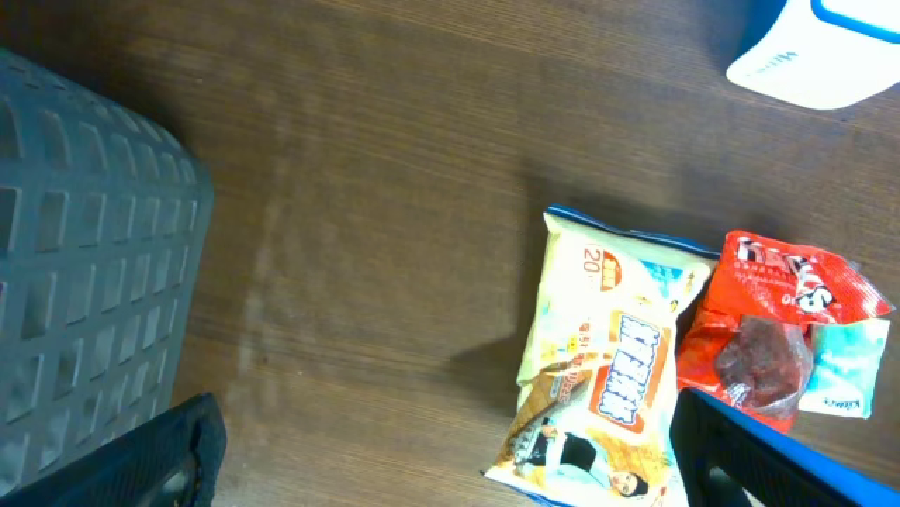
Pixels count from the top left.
Move the end effector until it points at the packet seen at column 585, row 449 — how far in each direction, sideways and vertical?
Right by 9.3 cm, then down by 18.7 cm
How far must I push the gripper forward so the fingertips line up with the packet seen at column 585, row 449?
Around 15.2 cm
